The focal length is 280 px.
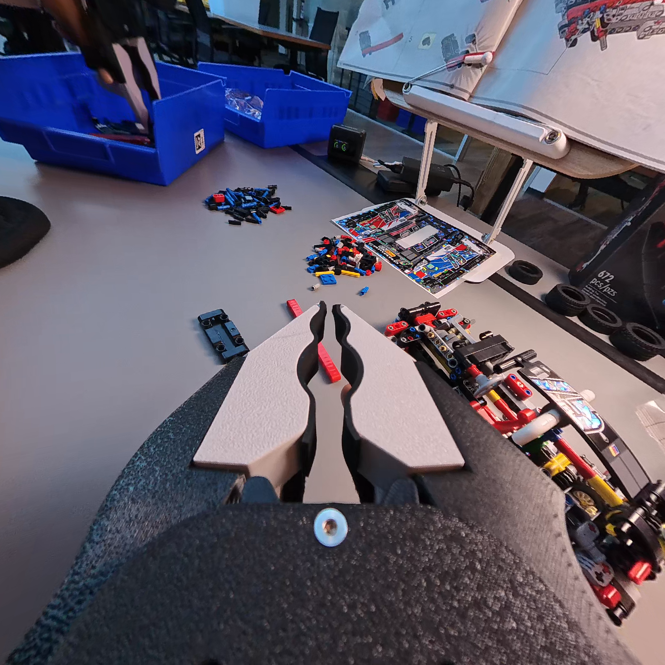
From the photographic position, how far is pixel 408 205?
0.482m

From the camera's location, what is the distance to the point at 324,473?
7.32 inches

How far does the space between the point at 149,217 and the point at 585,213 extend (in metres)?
3.976

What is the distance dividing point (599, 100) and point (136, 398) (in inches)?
18.06

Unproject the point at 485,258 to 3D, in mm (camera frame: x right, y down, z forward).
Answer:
(221, -107, 404)

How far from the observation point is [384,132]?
4036 millimetres

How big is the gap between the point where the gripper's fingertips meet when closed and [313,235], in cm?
27.1

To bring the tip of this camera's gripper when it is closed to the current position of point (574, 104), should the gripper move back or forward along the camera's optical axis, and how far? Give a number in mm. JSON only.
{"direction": "forward", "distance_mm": 106}

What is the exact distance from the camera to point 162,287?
275 millimetres

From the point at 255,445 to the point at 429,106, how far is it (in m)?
0.438

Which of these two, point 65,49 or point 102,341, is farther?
point 65,49

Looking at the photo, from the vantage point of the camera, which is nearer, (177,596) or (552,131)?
(177,596)

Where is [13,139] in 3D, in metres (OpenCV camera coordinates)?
(-0.417, -0.252, 0.365)

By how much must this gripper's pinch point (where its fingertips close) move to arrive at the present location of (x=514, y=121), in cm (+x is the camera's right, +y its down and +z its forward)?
(18.4, -19.9, 12.9)

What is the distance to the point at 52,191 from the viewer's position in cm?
35.7

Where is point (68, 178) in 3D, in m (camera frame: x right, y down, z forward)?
(-0.363, -0.212, 0.383)

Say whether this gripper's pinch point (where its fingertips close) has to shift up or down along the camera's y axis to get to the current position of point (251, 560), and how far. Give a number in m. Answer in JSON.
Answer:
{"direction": "down", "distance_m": 0.052}

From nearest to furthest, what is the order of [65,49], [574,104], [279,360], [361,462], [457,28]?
[361,462], [279,360], [574,104], [457,28], [65,49]

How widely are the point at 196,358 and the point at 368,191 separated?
1.517 feet

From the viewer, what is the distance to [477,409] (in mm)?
208

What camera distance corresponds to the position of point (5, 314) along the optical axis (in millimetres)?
226

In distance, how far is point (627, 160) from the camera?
9.89 inches

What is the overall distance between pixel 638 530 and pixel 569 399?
0.067 m

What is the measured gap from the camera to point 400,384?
85 mm

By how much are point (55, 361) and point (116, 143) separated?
1.033 ft

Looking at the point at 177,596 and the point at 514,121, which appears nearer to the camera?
the point at 177,596

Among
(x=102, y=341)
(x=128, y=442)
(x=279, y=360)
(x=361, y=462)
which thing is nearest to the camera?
(x=361, y=462)
